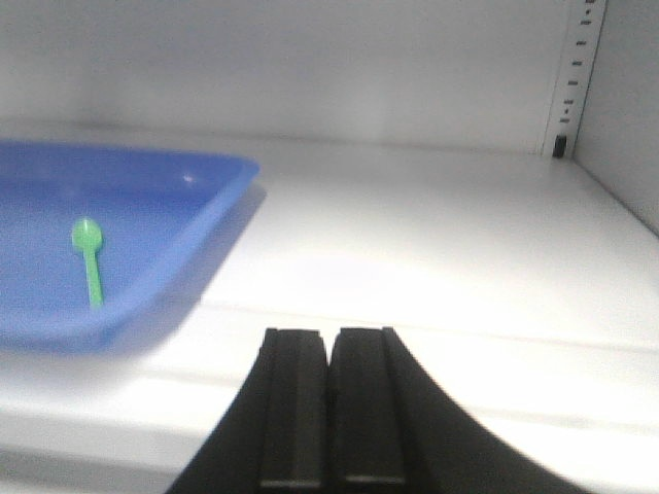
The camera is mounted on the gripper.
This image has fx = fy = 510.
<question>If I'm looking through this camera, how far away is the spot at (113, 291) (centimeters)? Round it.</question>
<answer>Approx. 27 centimeters.</answer>
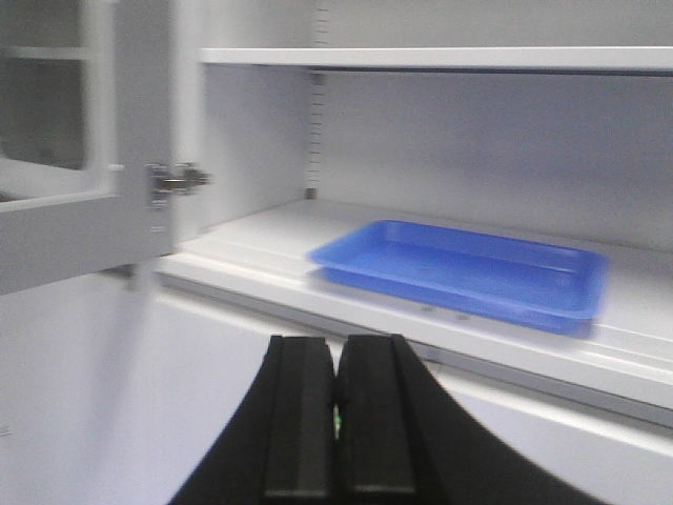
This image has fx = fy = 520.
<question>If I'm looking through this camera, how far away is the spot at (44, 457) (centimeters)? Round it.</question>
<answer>Approx. 99 centimeters.</answer>
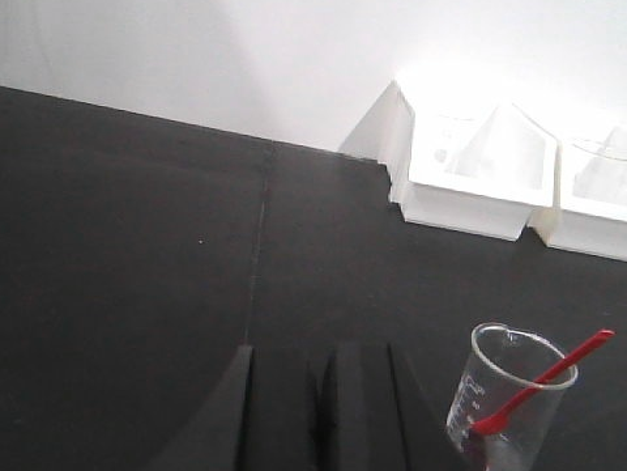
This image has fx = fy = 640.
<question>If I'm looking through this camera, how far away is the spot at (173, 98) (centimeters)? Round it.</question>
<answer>Approx. 84 centimeters.</answer>
